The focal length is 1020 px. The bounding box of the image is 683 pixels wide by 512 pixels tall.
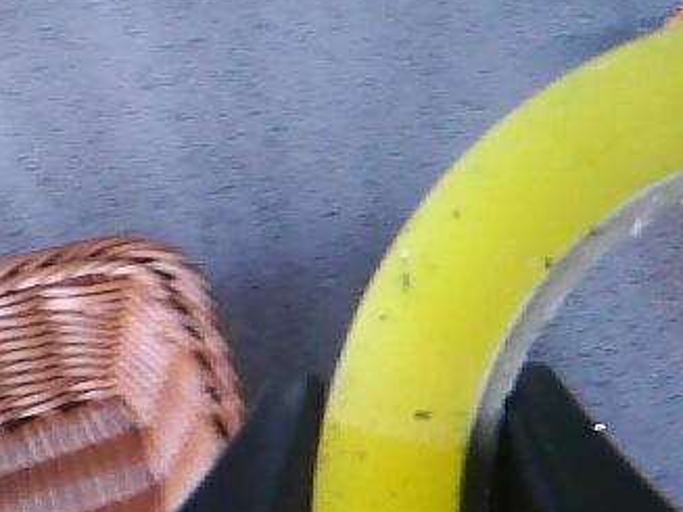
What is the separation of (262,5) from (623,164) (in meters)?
0.446

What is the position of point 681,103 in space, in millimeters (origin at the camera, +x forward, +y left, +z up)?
(95, -32, 14)

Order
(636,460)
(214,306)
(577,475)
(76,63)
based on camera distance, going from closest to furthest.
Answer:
1. (577,475)
2. (214,306)
3. (636,460)
4. (76,63)

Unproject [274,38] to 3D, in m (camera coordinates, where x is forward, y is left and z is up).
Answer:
(0.509, 0.033, 0.108)

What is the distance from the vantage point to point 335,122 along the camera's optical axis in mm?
483

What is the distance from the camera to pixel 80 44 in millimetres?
510

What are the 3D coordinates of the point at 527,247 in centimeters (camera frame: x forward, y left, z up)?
(9.7, -1.8, 0.1)

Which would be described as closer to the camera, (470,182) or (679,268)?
(470,182)

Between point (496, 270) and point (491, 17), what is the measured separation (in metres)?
0.438

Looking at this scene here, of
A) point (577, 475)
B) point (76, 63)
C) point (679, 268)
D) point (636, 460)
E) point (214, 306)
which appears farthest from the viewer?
point (76, 63)

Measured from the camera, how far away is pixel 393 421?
0.098 m

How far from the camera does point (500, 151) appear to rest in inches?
3.84

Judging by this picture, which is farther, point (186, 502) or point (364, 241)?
point (364, 241)

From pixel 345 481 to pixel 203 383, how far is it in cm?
24.9

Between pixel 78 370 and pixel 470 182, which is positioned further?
pixel 78 370

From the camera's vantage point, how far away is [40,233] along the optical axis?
458mm

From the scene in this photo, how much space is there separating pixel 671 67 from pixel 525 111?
0.015 metres

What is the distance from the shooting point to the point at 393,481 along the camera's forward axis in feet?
0.322

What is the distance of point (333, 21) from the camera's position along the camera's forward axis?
0.514m

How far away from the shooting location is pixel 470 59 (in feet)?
1.638

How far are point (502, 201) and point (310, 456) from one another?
30 mm

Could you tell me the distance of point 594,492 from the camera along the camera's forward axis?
0.272ft

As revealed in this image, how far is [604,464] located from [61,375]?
330mm
